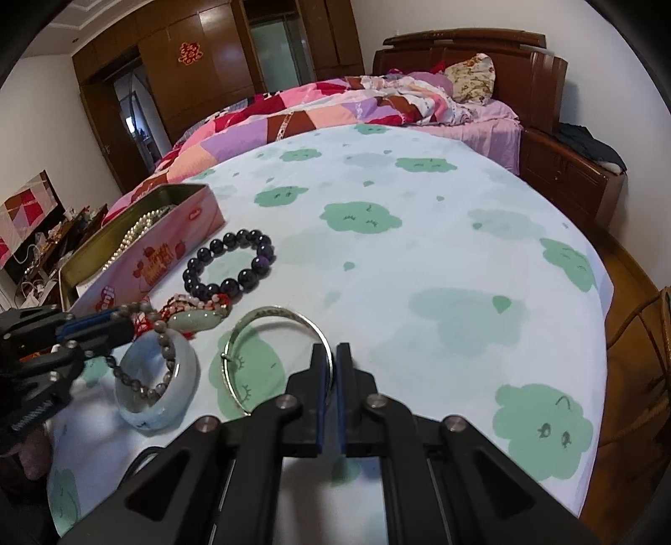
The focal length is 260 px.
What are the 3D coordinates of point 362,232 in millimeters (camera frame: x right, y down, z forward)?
(27, -41, 193)

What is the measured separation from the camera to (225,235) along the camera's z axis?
0.22 m

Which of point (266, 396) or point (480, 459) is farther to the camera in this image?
point (266, 396)

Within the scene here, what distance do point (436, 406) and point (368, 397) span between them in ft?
0.14

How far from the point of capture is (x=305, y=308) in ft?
0.51

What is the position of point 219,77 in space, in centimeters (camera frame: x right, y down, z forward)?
(-127.2, -245.5, 207.2)

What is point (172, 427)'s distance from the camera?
0.11 metres

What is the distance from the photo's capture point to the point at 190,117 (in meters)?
2.30

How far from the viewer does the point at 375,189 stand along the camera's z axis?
0.23 metres

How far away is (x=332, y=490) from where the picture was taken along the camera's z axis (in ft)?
0.27

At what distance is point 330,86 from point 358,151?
3.618 feet

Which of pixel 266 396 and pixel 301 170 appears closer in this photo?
pixel 266 396

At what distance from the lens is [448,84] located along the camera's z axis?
96.6 cm

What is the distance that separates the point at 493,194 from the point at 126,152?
416.8 centimetres

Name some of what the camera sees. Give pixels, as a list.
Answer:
- jade bangle (184,364)
- bead strand (153,394)

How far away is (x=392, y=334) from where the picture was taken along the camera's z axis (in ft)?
0.43

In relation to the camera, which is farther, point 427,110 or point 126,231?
point 427,110

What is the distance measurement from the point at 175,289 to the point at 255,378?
0.13 meters
